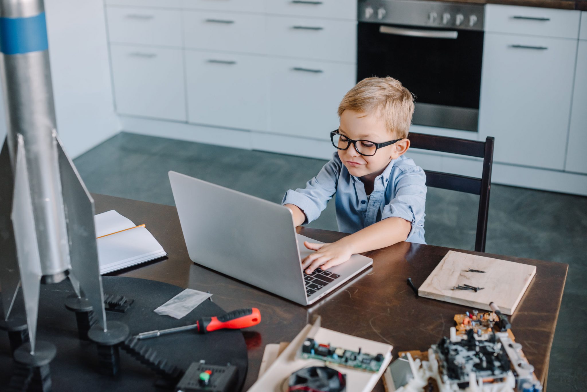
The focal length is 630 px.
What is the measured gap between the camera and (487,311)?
108 centimetres

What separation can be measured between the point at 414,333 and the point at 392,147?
24.8 inches

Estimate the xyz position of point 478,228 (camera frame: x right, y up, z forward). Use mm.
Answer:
(471, -84, 1603)

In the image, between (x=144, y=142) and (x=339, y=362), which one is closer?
(x=339, y=362)

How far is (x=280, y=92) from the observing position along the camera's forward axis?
361cm

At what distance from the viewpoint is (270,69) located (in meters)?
3.59

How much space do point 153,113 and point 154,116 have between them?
0.6 inches

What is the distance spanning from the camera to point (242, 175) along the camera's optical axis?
346cm

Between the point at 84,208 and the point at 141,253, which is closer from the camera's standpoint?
the point at 84,208

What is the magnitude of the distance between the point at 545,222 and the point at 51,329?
2.50 meters

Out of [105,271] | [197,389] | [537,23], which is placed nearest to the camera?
[197,389]

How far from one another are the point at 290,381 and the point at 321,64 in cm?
281

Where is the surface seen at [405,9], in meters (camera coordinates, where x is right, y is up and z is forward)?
(0.56, 0.93, 3.14)

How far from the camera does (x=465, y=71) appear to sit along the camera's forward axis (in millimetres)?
3160

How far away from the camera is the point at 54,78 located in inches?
137

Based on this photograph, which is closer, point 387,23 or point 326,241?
point 326,241

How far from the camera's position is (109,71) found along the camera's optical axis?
3.97m

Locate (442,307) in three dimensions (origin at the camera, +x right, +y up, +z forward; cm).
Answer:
(26, -19, 109)

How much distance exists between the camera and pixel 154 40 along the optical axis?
3801 mm

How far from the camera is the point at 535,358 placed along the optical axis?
0.95 m

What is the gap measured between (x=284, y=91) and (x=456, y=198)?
3.73ft

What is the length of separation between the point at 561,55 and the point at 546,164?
547mm

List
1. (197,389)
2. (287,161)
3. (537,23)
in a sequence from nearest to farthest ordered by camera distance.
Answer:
(197,389) < (537,23) < (287,161)
